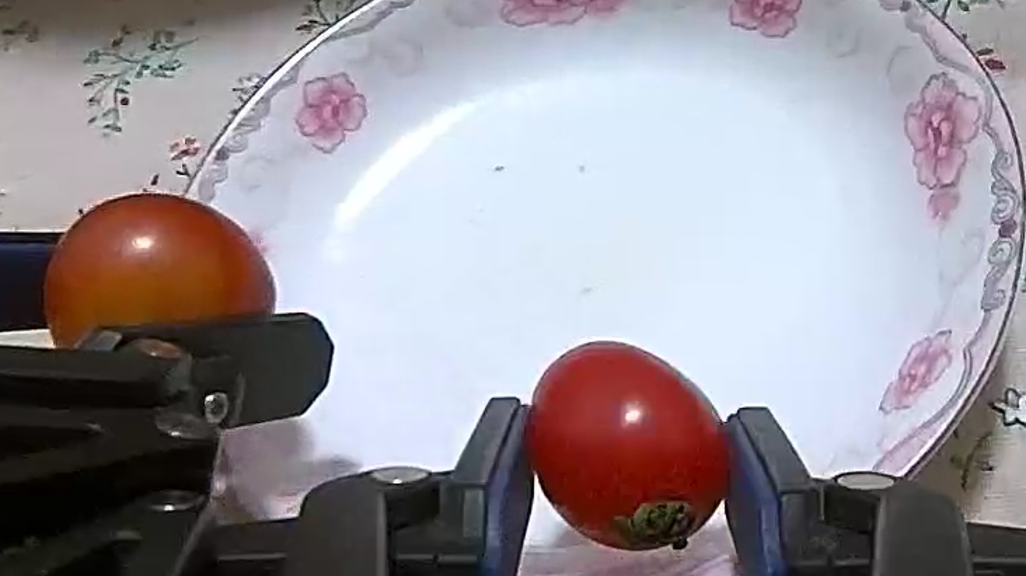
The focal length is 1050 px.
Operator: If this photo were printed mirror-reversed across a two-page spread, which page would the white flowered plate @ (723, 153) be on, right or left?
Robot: Left.
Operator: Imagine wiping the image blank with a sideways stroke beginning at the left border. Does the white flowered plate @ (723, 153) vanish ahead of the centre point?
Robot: No.
